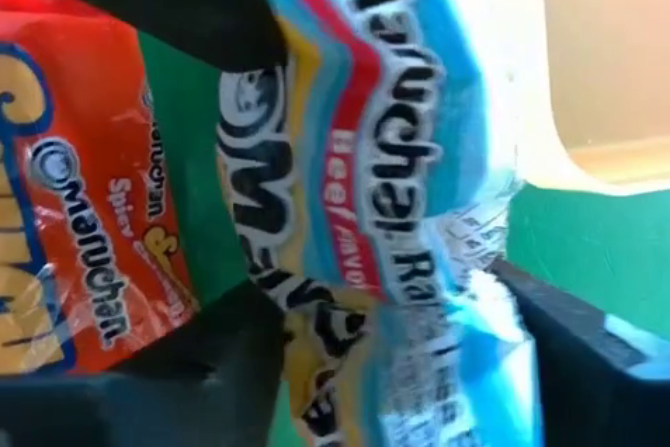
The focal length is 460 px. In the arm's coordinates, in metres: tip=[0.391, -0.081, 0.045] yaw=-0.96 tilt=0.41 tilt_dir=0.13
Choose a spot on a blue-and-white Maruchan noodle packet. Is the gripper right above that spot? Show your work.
Blue-and-white Maruchan noodle packet: at (371, 165)
Where the gripper would land: (399, 285)
Gap right in the picture ≈ -0.017 m
Gap up in the picture ≈ 0.024 m
Picture right, in the arm's axes = (cos(yaw), sin(yaw)) = (cos(-0.96), sin(-0.96)) = (0.574, -0.819)
Picture up, in the arm's axes = (-sin(yaw), cos(yaw)) = (0.819, 0.574)
Move = gap right · picture right + gap up · picture up = -0.017 · (0.574, -0.819) + 0.024 · (0.819, 0.574) = (0.010, 0.028) m
Target = tip + move = (0.391, -0.081) + (0.010, 0.028) = (0.401, -0.053) m
Distance to move = √(0.010² + 0.028²) = 0.030 m
Lined up (within 0.02 m)? 0.030 ≥ 0.02, so no
